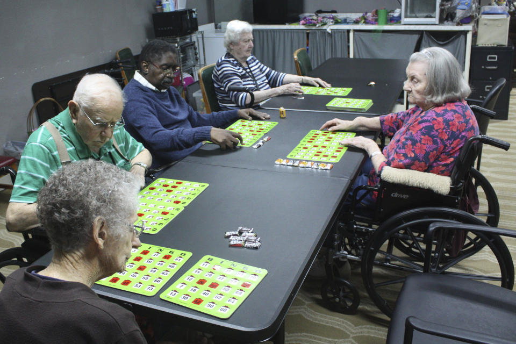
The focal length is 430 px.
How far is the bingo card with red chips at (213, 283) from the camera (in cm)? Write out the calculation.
Opposite edges: (159, 297), (267, 271)
True size ≈ 32.5 cm
Size in the image = √((267 − 159)² + (297 − 271)²) = 111 px
Depth = focal length × true size ÷ size in the image = 430 × 32.5 ÷ 111 = 125.9 cm
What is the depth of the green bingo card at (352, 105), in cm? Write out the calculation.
Opposite edges: (327, 103), (371, 106)
True size ≈ 29.2 cm
Size in the image = √((371 − 327)² + (106 − 103)²) = 44 px
Depth = focal length × true size ÷ size in the image = 430 × 29.2 ÷ 44 = 285.4 cm
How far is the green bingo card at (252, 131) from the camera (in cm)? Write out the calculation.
Opposite edges: (239, 146), (274, 121)
True size ≈ 25.8 cm
Size in the image = √((274 − 239)² + (146 − 121)²) = 43 px
Depth = focal length × true size ÷ size in the image = 430 × 25.8 ÷ 43 = 258.0 cm
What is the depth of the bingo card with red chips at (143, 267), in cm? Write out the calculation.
Opposite edges: (96, 283), (192, 253)
True size ≈ 31.6 cm
Size in the image = √((192 − 96)² + (283 − 253)²) = 101 px
Depth = focal length × true size ÷ size in the image = 430 × 31.6 ÷ 101 = 134.5 cm
